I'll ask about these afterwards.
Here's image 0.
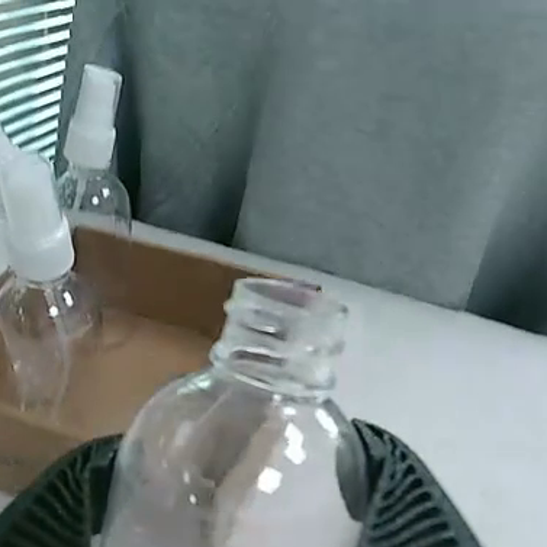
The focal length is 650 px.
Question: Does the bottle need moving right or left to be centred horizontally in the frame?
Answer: right

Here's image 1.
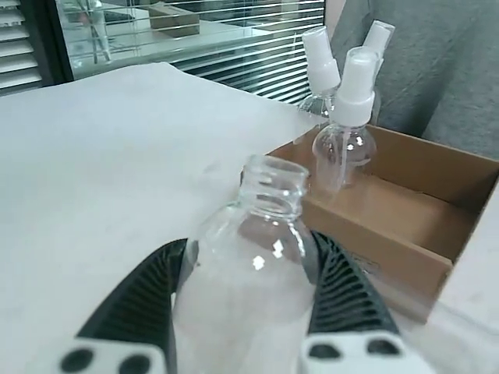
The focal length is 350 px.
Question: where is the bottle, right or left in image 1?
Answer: right

